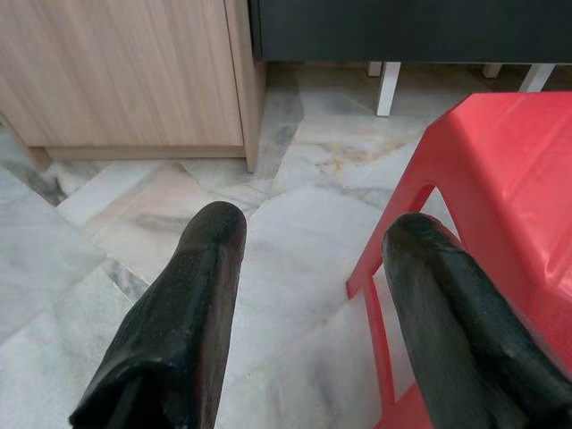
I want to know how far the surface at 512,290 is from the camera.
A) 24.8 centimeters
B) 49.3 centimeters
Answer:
A
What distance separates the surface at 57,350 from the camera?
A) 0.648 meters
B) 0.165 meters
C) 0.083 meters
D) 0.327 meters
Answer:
A
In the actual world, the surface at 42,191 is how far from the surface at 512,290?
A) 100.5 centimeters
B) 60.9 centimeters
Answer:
A
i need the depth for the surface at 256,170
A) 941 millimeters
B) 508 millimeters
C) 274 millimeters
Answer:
A
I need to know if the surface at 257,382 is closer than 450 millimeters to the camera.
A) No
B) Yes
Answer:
A
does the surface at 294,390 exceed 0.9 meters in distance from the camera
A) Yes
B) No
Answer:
B
